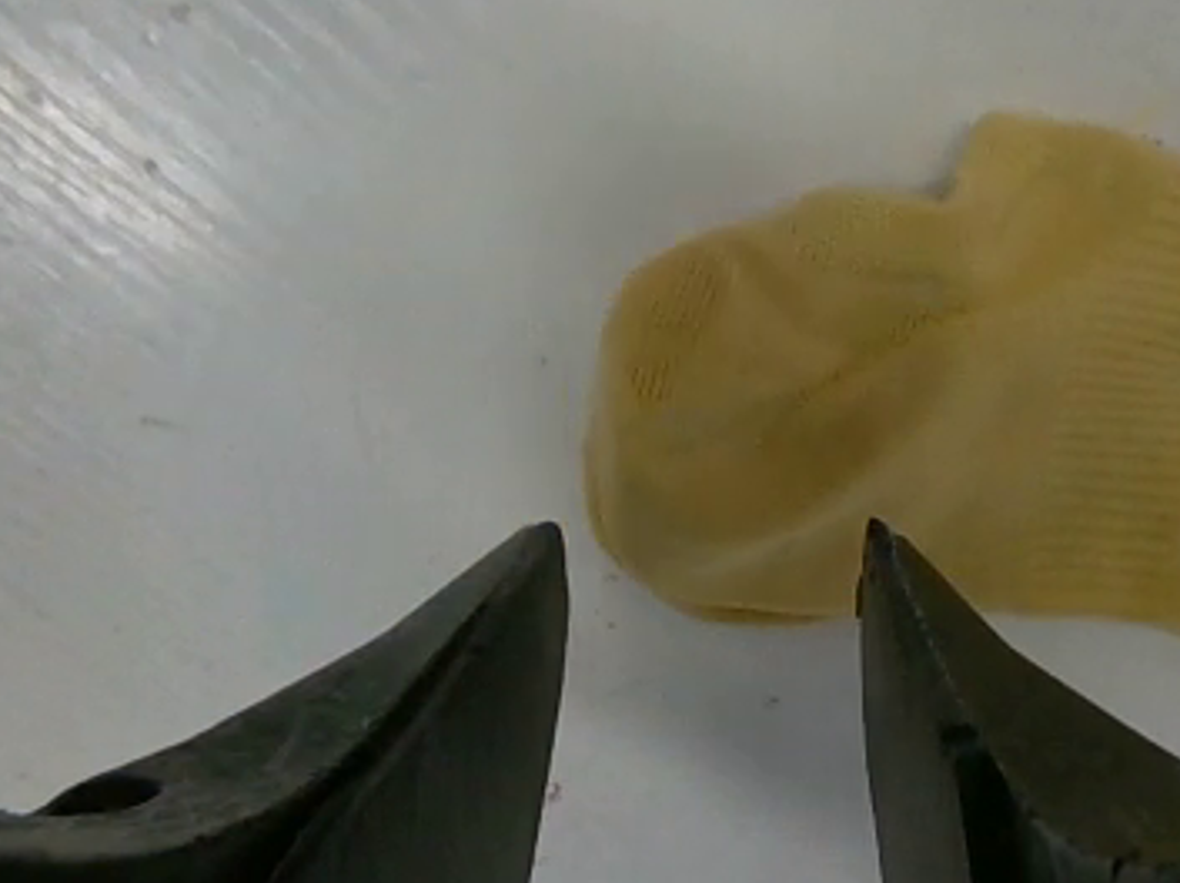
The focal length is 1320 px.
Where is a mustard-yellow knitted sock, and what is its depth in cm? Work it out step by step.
Pixel: (1154, 389)
Edges: (1148, 619), (1165, 155)
Span in the image = sqrt((1165 - 1148)^2 + (619 - 155)^2) = 464 px
Real span: about 7.0 cm
Depth = focal length * real span / span in the image = 1320 * 7.0 / 464 = 19.9 cm
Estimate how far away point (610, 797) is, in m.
0.206
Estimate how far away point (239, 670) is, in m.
0.190
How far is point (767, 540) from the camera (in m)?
0.186
